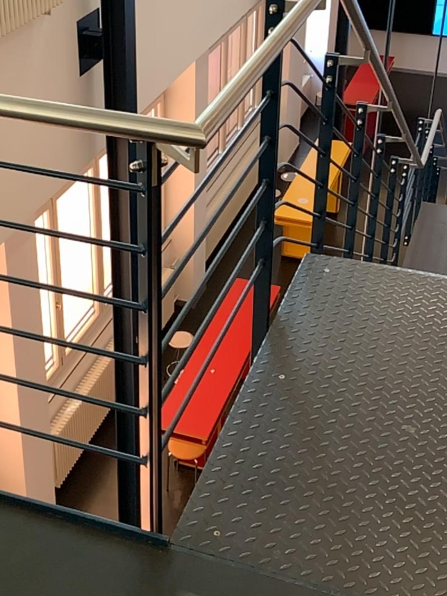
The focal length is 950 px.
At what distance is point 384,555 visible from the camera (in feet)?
6.88

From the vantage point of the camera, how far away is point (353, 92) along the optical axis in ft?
12.4

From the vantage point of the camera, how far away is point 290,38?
2.53 m

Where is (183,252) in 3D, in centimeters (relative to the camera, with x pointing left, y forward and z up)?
(8, 190, 9)

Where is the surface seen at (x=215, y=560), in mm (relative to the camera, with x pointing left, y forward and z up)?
(18, 2084, -548)

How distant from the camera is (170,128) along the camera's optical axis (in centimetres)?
159

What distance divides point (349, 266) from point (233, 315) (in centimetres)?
67

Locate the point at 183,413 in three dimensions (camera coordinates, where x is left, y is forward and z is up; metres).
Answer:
(0.09, 2.21, -0.26)

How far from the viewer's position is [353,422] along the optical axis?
8.05 feet

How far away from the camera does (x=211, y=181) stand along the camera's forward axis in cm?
213

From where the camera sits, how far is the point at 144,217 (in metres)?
1.80

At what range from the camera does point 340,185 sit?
14.9ft

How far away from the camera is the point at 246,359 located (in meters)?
2.62
